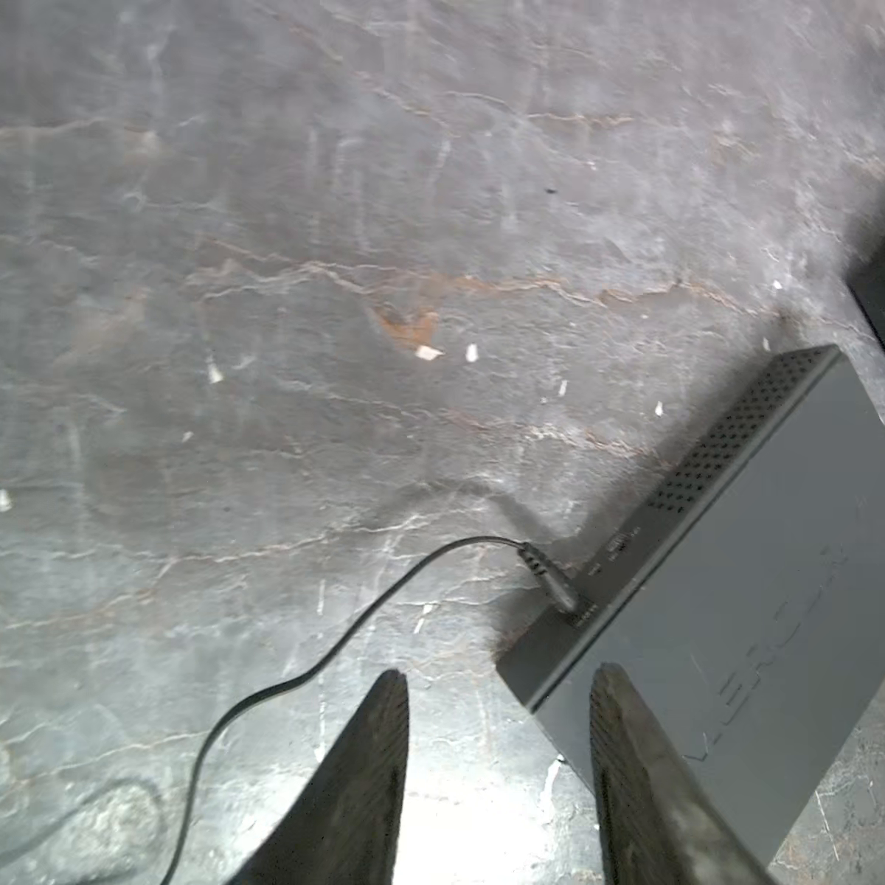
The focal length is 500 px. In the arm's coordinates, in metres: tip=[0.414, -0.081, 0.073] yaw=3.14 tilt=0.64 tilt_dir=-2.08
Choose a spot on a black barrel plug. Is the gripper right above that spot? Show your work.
Black barrel plug: pixel (547, 584)
Where the gripper would land: (426, 615)
Offset right in the image ≈ 0.033 m
Offset up in the image ≈ 0.009 m
Image right, in the arm's axes = (cos(yaw), sin(yaw)) = (cos(3.14), sin(3.14)) = (-1.000, 0.002)
Image up, in the arm's axes = (-sin(yaw), cos(yaw)) = (-0.002, -1.000)
Move = offset right * image right + offset up * image up = 0.033 * (-1.000, 0.002) + 0.009 * (-0.002, -1.000) = (-0.033, -0.009) m
Target = tip + move = (0.414, -0.081) + (-0.033, -0.009) = (0.381, -0.090) m
Distance to move = sqrt((-0.033)^2 + (-0.009)^2) = 0.034 m
Lined up (within 0.02 m)? 0.034 >= 0.02, so no
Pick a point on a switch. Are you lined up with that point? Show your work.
Switch: pixel (750, 613)
Where the gripper would land: (426, 615)
Offset right in the image ≈ 0.102 m
Offset up in the image ≈ -0.004 m
Image right, in the arm's axes = (cos(yaw), sin(yaw)) = (cos(3.14), sin(3.14)) = (-1.000, 0.002)
Image up, in the arm's axes = (-sin(yaw), cos(yaw)) = (-0.002, -1.000)
Move = offset right * image right + offset up * image up = 0.102 * (-1.000, 0.002) + (-0.004) * (-0.002, -1.000) = (-0.102, 0.004) m
Target = tip + move = (0.414, -0.081) + (-0.102, 0.004) = (0.312, -0.077) m
Distance to move = sqrt((-0.102)^2 + 0.004^2) = 0.102 m
Lined up (within 0.02 m)? 0.102 >= 0.02, so no
